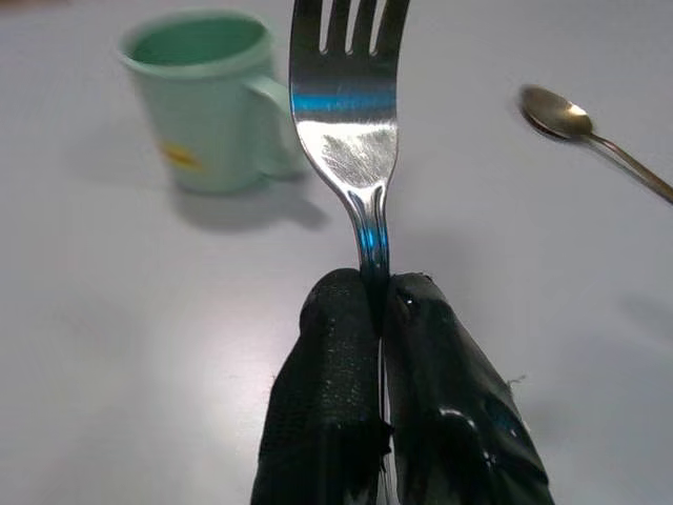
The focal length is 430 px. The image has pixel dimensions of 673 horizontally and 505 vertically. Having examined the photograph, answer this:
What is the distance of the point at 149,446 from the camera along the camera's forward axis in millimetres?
179

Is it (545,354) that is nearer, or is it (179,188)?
(545,354)

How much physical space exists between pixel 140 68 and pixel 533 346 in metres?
0.233

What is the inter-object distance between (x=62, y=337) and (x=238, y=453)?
0.360 feet

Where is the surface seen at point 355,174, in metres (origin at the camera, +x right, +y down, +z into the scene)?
(0.004, -0.020, 0.111)

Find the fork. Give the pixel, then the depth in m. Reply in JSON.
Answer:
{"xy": [352, 126], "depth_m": 0.114}

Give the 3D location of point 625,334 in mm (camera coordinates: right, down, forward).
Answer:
(139, 40, 208)

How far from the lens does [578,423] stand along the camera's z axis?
184 mm

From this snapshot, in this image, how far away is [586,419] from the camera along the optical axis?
0.605 feet

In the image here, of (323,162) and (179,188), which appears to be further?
(179,188)

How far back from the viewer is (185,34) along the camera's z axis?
24.2cm

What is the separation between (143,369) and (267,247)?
0.293ft

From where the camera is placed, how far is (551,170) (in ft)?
0.921

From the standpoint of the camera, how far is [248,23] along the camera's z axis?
0.238 m

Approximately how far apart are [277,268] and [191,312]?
0.050 metres

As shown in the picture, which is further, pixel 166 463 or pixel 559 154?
pixel 559 154

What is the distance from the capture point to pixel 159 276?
0.768 ft

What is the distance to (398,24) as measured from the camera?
116mm
